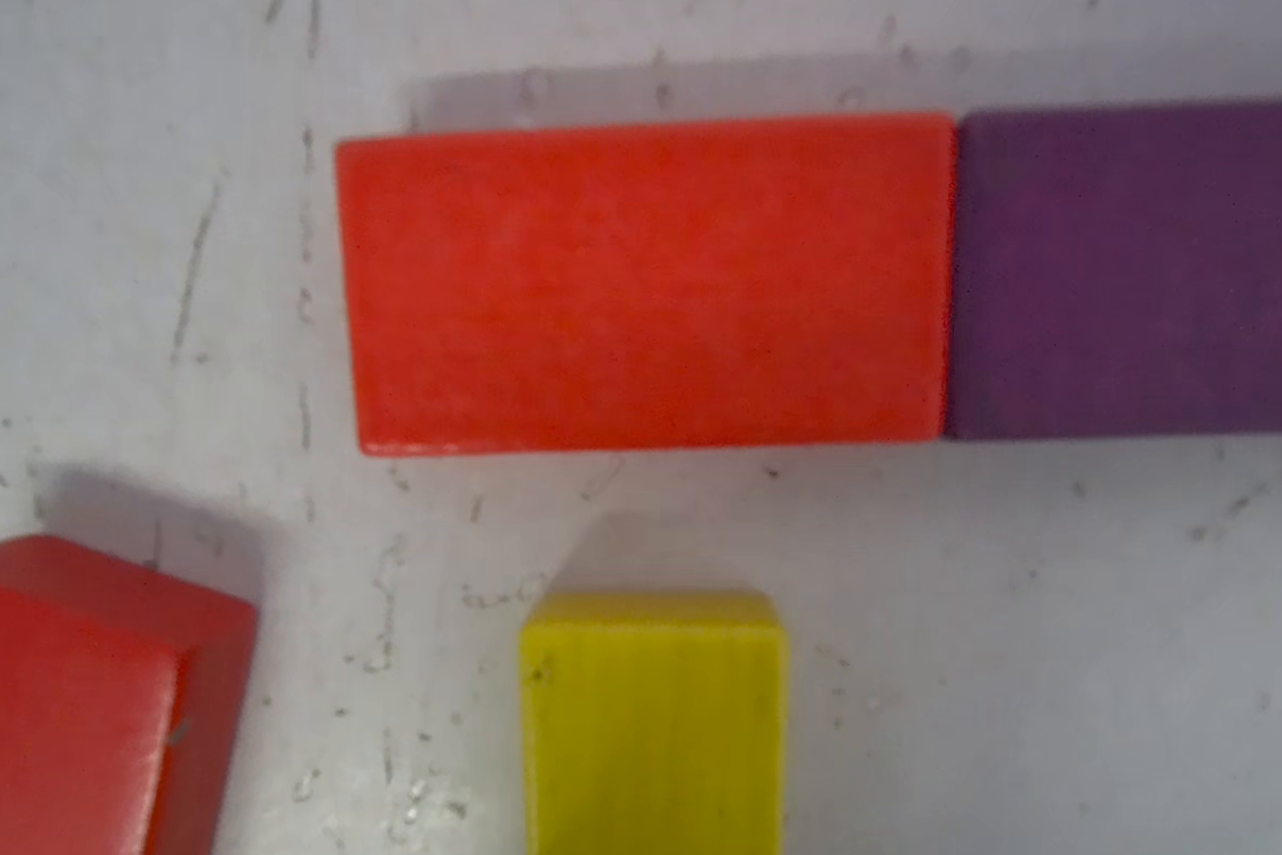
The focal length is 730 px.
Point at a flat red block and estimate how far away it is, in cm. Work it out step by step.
Location: (645, 287)
Edge pixels: (346, 296), (951, 275)
Apparent size = sqrt((951 - 346)^2 + (296 - 275)^2) = 605 px
Real size ≈ 5.9 cm
Distance from the camera = focal length * real size / apparent size = 730 * 5.9 / 605 = 7.1 cm
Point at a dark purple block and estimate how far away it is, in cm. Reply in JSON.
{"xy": [1266, 265], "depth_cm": 6.9}
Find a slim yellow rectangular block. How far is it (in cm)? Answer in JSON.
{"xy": [649, 756], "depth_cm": 7.9}
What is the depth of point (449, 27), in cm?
8.1
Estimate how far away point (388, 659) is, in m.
0.094
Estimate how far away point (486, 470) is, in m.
0.089
